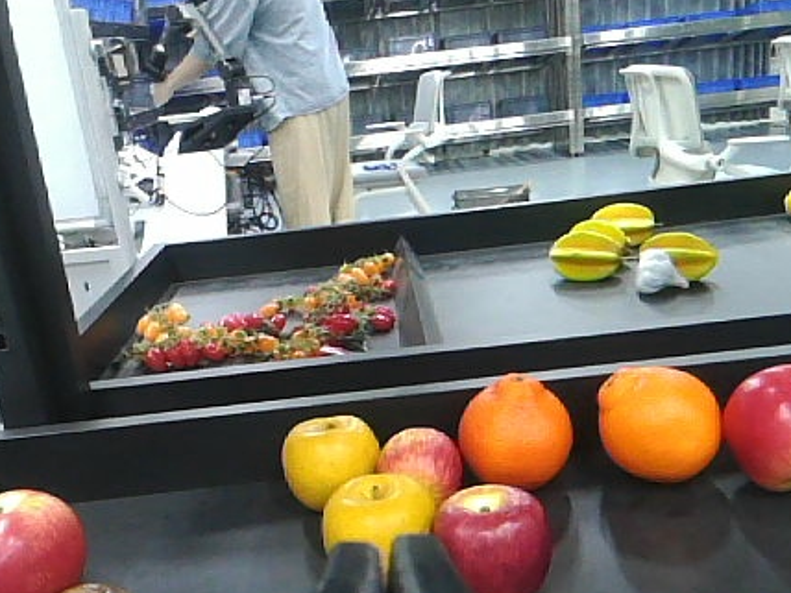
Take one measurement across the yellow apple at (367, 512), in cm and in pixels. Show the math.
True size ≈ 7.6 cm
Opposite edges: (328, 500), (428, 532)
Size in the image = sqrt((428 - 328)^2 + (532 - 500)^2) = 105 px
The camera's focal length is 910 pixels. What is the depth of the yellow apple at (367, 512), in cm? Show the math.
Depth = focal length * true size / size in the image = 910 * 7.6 / 105 = 65.9 cm
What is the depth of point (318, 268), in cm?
157.8
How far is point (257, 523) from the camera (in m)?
0.77
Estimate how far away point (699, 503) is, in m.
0.72
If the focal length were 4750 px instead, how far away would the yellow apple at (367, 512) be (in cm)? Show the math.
Depth = focal length * true size / size in the image = 4750 * 7.6 / 105 = 343.8 cm
